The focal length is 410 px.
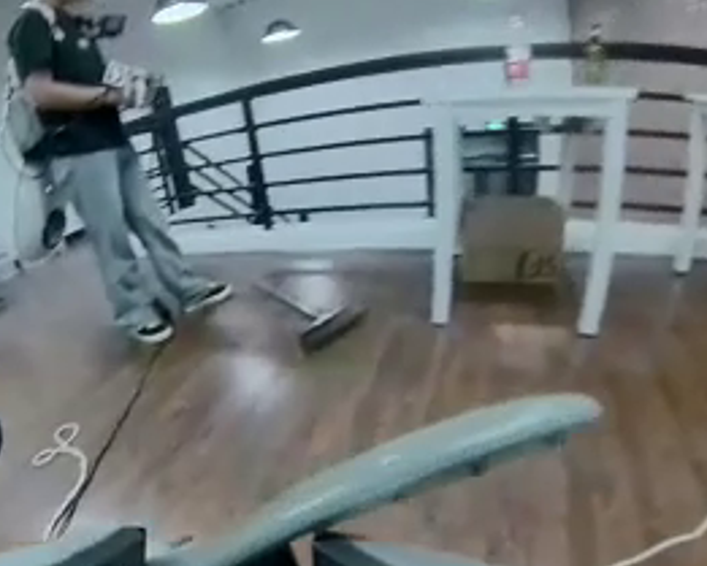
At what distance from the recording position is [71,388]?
3.897 feet

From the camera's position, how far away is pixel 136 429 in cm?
101.7

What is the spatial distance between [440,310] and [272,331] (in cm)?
62.1

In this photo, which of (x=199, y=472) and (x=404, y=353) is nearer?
(x=199, y=472)

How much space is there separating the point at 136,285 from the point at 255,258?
36.92 inches

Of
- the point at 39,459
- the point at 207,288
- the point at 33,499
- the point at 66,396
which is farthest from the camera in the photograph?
the point at 207,288

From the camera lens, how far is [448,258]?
1403 mm

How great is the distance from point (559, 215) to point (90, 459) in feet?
6.14

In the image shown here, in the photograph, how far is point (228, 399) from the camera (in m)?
1.15

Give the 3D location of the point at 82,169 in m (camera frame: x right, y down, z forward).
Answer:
(-0.924, -0.433, 1.215)

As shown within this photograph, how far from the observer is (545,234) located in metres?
1.69

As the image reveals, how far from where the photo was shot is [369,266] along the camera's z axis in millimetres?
2077

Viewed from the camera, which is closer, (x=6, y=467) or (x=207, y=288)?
(x=6, y=467)

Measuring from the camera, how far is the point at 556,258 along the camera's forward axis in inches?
67.28

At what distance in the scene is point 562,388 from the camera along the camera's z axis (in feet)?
3.75

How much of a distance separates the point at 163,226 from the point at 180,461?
1.03 m

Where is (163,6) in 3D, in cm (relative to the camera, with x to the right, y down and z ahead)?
(-152.8, -255.7, 308.5)
